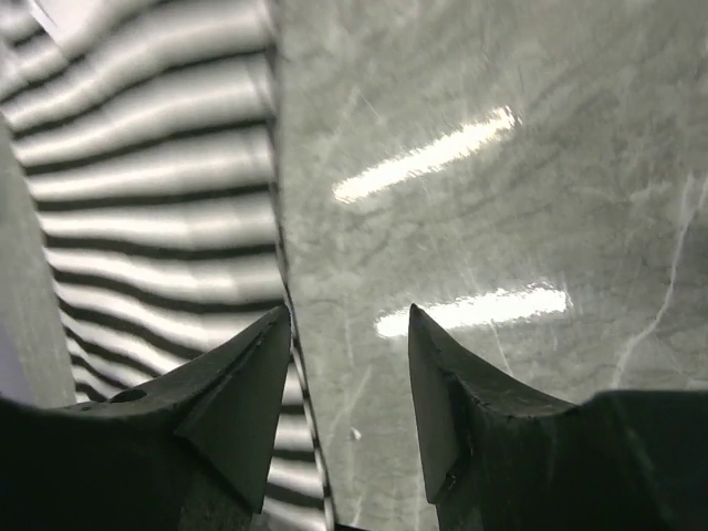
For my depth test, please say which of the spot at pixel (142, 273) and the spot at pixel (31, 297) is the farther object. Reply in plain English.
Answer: As for the spot at pixel (142, 273) and the spot at pixel (31, 297), the farther away is the spot at pixel (31, 297).
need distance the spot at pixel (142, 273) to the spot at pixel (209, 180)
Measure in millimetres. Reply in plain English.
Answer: The 3D distance between the spot at pixel (142, 273) and the spot at pixel (209, 180) comes to 143 mm.
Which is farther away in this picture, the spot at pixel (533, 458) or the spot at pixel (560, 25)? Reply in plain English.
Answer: When the spot at pixel (533, 458) and the spot at pixel (560, 25) are compared by camera distance, the farther is the spot at pixel (560, 25).
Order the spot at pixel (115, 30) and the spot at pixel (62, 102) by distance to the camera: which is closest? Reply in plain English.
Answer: Looking at the spot at pixel (115, 30) and the spot at pixel (62, 102), what sits nearer the lens is the spot at pixel (115, 30).
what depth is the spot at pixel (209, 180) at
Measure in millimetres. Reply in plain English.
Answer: The spot at pixel (209, 180) has a depth from the camera of 304 mm.
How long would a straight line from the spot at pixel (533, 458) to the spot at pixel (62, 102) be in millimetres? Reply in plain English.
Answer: From the spot at pixel (533, 458) to the spot at pixel (62, 102) it is 495 mm.
